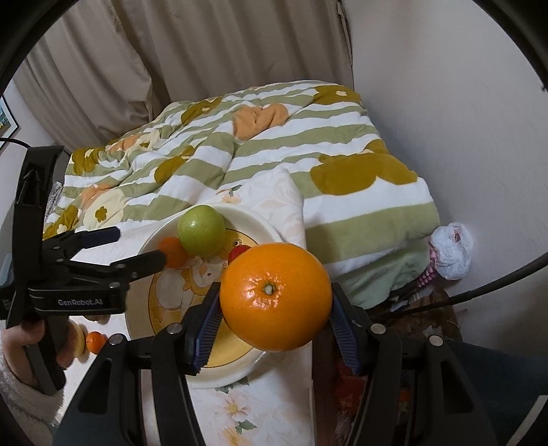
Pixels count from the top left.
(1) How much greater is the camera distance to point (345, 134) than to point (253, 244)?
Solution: 13.5 in.
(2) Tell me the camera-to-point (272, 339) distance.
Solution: 3.4 in.
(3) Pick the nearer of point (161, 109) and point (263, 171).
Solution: Point (263, 171).
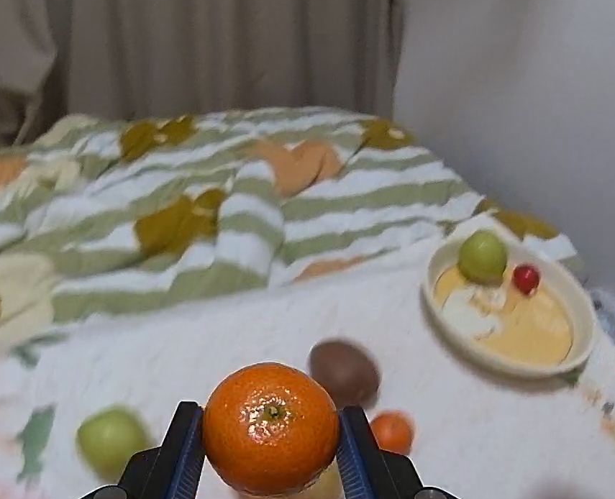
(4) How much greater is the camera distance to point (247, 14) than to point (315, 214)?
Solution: 14.3 in.
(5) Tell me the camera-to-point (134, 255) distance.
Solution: 29.1 in.
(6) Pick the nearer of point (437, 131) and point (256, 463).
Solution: Point (256, 463).
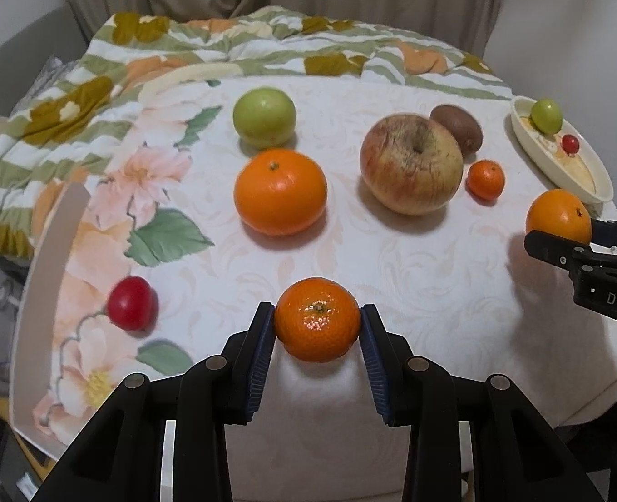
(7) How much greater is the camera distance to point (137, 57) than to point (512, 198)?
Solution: 15.9 in.
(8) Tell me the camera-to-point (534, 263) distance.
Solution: 7.2 in.
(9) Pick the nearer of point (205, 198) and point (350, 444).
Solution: Point (350, 444).
